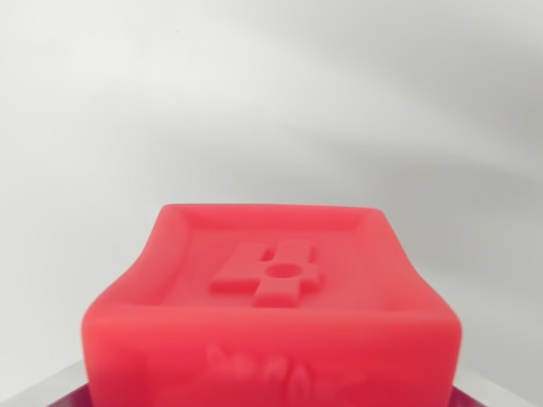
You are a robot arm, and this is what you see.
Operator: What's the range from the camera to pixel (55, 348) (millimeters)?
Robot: approx. 264 mm
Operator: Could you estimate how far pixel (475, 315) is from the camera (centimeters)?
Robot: approx. 25.8 cm
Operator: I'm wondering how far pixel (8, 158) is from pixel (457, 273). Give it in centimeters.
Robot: approx. 24.1 cm
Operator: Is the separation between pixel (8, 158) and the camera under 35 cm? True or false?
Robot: true
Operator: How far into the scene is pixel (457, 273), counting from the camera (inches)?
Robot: approx. 9.9 in
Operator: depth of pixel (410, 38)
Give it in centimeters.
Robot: approx. 21.5 cm
